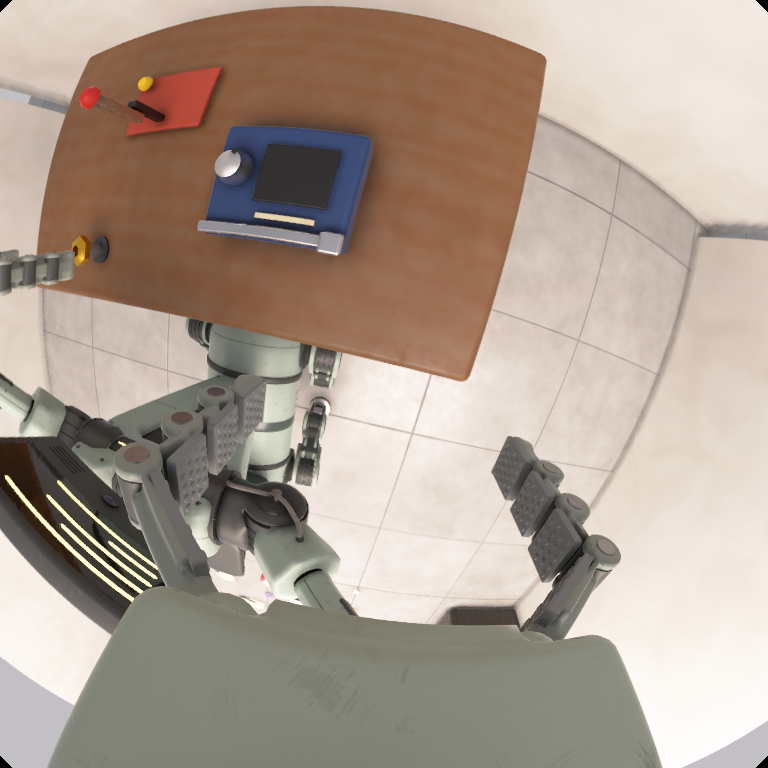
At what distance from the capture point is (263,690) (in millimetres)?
23

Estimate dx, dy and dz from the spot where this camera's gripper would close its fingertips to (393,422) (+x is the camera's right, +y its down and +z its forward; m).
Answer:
(0.040, 0.143, 1.219)

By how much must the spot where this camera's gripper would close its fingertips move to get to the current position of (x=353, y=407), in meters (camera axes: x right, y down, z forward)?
(-0.129, 0.078, 1.199)

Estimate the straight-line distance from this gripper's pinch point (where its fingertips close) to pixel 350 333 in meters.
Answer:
0.322

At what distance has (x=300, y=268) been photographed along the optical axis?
421 millimetres

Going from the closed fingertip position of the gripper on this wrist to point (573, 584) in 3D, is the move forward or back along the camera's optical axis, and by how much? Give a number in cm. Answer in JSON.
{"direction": "back", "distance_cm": 8.4}

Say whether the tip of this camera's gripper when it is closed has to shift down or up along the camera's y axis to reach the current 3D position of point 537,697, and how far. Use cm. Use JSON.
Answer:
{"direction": "down", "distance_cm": 2.2}

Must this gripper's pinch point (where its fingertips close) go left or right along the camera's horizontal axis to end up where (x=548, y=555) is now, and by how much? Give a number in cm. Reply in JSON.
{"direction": "right", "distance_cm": 5.6}

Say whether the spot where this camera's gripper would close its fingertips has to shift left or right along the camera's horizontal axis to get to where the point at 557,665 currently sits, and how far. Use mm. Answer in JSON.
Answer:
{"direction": "right", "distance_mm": 26}

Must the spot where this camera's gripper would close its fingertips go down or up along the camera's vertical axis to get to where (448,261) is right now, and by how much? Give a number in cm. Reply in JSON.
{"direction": "up", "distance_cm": 18.9}

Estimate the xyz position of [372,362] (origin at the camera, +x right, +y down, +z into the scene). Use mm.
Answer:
(-46, -85, 1278)

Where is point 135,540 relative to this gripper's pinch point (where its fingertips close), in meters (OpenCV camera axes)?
(-0.264, 0.144, 0.092)

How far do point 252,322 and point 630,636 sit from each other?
1.933m

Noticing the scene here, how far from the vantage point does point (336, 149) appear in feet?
1.039

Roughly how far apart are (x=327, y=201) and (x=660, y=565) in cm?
178.7

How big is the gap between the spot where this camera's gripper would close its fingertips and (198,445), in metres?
0.085

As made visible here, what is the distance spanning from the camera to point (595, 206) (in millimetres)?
1014

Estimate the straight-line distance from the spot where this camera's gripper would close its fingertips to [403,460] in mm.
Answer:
1328

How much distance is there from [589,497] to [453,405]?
1.076 meters

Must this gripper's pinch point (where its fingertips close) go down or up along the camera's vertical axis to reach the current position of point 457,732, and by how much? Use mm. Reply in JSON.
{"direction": "down", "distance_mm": 21}
